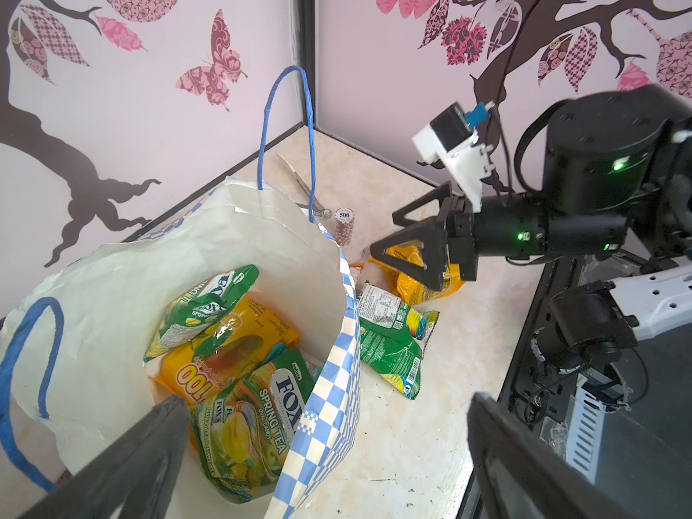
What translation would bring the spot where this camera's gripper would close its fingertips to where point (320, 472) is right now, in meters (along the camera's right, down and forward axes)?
(-0.012, 0.099, 0.121)

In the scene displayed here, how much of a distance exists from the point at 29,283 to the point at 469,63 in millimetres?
945

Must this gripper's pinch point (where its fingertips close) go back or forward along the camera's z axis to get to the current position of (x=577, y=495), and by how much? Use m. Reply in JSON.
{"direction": "back", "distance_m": 0.033}

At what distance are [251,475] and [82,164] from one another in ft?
1.84

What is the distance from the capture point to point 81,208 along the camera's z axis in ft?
1.68

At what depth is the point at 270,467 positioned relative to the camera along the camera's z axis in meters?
0.35

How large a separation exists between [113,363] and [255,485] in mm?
214

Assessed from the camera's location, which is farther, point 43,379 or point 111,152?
point 111,152

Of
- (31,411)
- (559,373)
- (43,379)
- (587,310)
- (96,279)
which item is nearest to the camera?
(31,411)

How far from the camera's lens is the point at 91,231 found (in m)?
0.54

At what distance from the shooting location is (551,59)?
0.54 m

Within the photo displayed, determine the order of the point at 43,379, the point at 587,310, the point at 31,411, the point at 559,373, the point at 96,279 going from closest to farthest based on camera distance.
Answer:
1. the point at 31,411
2. the point at 43,379
3. the point at 96,279
4. the point at 587,310
5. the point at 559,373

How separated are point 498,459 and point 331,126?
0.94 meters

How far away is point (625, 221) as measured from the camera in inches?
9.74

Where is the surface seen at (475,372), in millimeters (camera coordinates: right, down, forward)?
(207, 171, 497)

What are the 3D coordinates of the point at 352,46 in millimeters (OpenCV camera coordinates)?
(13, -502, 715)

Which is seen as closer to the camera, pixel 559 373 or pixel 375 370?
pixel 375 370

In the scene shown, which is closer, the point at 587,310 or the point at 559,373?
the point at 587,310

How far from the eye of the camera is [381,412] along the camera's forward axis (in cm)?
44.8

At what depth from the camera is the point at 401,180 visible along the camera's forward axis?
0.76m

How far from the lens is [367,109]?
0.80 m

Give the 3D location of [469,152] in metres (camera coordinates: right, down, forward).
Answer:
(0.108, -0.090, 0.265)

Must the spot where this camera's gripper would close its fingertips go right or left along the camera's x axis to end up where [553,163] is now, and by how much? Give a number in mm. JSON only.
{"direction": "right", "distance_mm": 165}

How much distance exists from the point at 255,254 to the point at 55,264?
447 millimetres

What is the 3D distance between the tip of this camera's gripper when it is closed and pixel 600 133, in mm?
245

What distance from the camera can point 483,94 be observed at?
630mm

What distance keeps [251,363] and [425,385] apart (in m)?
0.27
